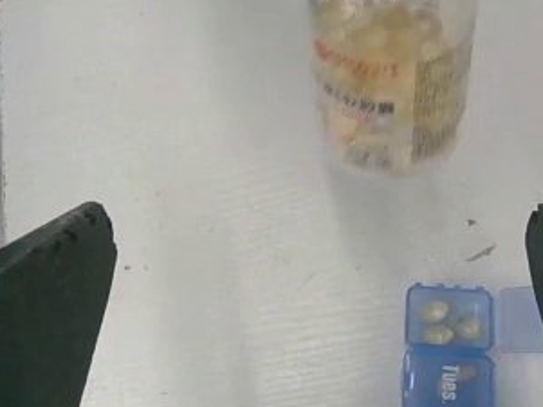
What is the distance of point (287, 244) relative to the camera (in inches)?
13.84

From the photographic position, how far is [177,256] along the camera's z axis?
0.36 m

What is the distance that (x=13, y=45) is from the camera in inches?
15.92

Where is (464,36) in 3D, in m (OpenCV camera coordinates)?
(0.054, -0.047, 0.190)

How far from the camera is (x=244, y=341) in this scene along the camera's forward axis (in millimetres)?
340

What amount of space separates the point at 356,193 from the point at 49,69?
0.609 ft

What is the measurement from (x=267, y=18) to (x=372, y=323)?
0.581ft

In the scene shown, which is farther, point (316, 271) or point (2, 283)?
point (316, 271)

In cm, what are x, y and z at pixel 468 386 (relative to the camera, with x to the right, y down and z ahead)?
(8.4, 7.8, 30.2)

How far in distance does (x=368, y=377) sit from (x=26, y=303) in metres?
0.24

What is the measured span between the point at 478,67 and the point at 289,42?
105mm

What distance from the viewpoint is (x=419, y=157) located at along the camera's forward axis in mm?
213

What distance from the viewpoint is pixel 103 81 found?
0.39 metres

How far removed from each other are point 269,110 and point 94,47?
0.11m

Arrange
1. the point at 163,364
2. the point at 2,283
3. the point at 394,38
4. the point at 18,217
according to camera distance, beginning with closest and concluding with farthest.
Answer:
1. the point at 2,283
2. the point at 394,38
3. the point at 163,364
4. the point at 18,217

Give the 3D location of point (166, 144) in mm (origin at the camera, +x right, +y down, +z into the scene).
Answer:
(-55, -31, 375)

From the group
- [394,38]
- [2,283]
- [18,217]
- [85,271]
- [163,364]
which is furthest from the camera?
[18,217]

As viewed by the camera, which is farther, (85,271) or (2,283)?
(85,271)

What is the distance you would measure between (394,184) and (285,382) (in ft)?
0.36

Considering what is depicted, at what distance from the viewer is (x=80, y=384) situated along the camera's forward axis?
0.14m

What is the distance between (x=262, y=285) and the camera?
1.139 feet

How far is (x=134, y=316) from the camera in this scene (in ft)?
1.15

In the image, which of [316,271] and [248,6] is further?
[248,6]
